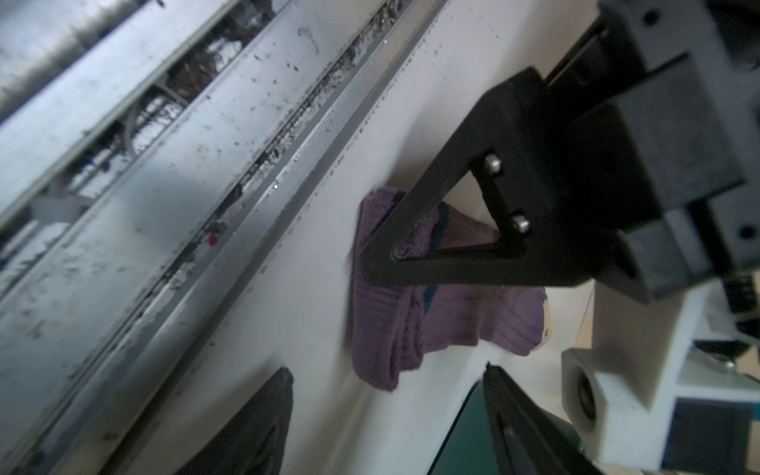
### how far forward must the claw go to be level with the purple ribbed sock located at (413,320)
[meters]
Approximately 0.023m.

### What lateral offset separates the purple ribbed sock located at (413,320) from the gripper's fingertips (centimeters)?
Estimate: 1.1cm right.

